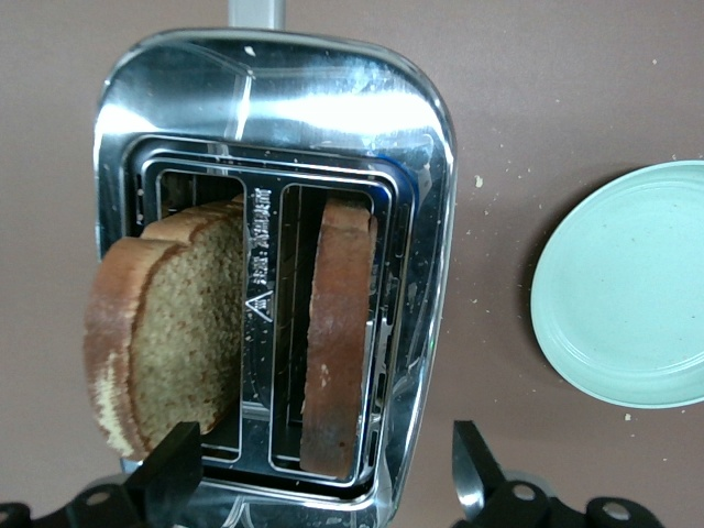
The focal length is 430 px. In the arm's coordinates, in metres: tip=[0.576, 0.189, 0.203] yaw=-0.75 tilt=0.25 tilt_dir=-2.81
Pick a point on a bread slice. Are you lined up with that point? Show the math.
Bread slice: at (348, 230)
Where the gripper would land: (329, 427)
Offset right in the image ≈ 0.007 m
Offset up in the image ≈ 0.075 m
Image right, in the arm's axes = (cos(yaw), sin(yaw)) = (cos(-0.75), sin(-0.75)) = (0.732, -0.682)
Image up, in the arm's axes = (-sin(yaw), cos(yaw)) = (0.682, 0.732)
Move = offset right * image right + offset up * image up = 0.007 * (0.732, -0.682) + 0.075 * (0.682, 0.732) = (0.056, 0.050) m
Target = tip + move = (0.576, 0.189) + (0.056, 0.050) = (0.632, 0.239) m
Length of the move = sqrt(0.056^2 + 0.050^2) = 0.075 m
Lined up (within 0.02 m)? 0.075 >= 0.02, so no
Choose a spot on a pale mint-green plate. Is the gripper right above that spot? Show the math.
Pale mint-green plate: at (617, 297)
Where the gripper would land: (329, 427)
Offset right in the image ≈ 0.199 m
Offset up in the image ≈ -0.023 m, after correcting for the viewing angle (in raw pixels, the point is above the landing spot)
Image right, in the arm's axes = (cos(yaw), sin(yaw)) = (cos(-0.75), sin(-0.75)) = (0.732, -0.682)
Image up, in the arm's axes = (-sin(yaw), cos(yaw)) = (0.682, 0.732)
Move = offset right * image right + offset up * image up = 0.199 * (0.732, -0.682) + (-0.023) * (0.682, 0.732) = (0.130, -0.153) m
Target = tip + move = (0.576, 0.189) + (0.130, -0.153) = (0.706, 0.036) m
Length of the move = sqrt(0.130^2 + (-0.153)^2) = 0.201 m
Lined up (within 0.02 m)? 0.201 >= 0.02, so no
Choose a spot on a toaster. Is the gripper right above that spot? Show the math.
Toaster: at (282, 120)
Where the gripper would land: (329, 427)
Offset right in the image ≈ -0.018 m
Offset up in the image ≈ 0.115 m
Image right, in the arm's axes = (cos(yaw), sin(yaw)) = (cos(-0.75), sin(-0.75)) = (0.732, -0.682)
Image up, in the arm's axes = (-sin(yaw), cos(yaw)) = (0.682, 0.732)
Move = offset right * image right + offset up * image up = -0.018 * (0.732, -0.682) + 0.115 * (0.682, 0.732) = (0.065, 0.096) m
Target = tip + move = (0.576, 0.189) + (0.065, 0.096) = (0.641, 0.285) m
Length of the move = sqrt(0.065^2 + 0.096^2) = 0.116 m
Lined up (within 0.02 m)? 0.116 >= 0.02, so no
